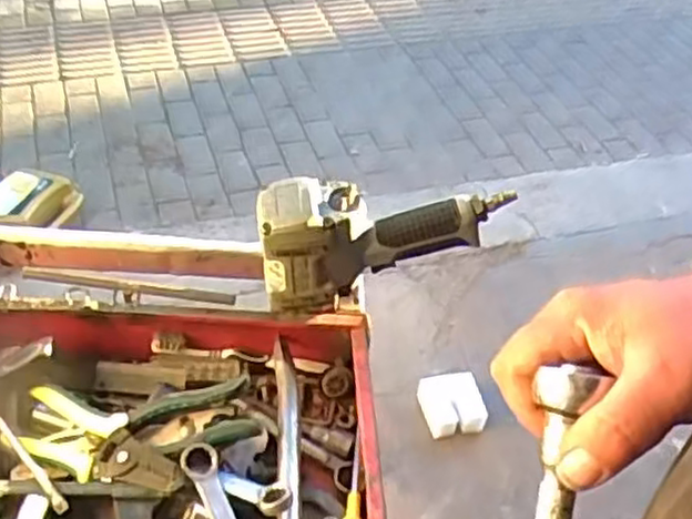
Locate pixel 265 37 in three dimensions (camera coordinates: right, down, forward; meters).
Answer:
(-0.279, -0.772, 2.766)

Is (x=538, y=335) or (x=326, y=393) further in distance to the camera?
(x=326, y=393)

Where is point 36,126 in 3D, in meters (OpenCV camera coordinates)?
(-0.899, -0.384, 2.287)

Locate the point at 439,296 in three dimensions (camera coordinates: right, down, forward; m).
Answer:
(0.210, 0.083, 1.817)

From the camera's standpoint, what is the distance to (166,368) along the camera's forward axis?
2.353 feet

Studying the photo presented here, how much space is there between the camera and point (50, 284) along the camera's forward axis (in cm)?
70.7

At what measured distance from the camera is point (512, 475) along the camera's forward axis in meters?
1.539

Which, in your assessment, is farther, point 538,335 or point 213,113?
point 213,113

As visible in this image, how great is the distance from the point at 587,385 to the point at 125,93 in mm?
2215

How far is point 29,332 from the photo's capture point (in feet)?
2.313

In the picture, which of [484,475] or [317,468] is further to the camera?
[484,475]

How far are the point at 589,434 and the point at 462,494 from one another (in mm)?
1187

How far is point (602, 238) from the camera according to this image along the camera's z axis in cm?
205.1

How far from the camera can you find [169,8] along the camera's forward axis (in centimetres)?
276.4

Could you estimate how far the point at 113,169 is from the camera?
2.182m

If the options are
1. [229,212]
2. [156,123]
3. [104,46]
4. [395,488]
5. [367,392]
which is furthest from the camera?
[104,46]

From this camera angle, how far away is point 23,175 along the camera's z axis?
1883mm

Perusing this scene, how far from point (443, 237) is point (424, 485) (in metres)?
0.894

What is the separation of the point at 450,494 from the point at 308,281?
0.913 metres

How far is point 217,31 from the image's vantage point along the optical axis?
274.3cm

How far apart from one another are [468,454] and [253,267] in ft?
2.989

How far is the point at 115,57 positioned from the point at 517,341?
7.659ft

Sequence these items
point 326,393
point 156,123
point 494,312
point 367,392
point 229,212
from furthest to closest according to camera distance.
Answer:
point 156,123 → point 229,212 → point 494,312 → point 326,393 → point 367,392
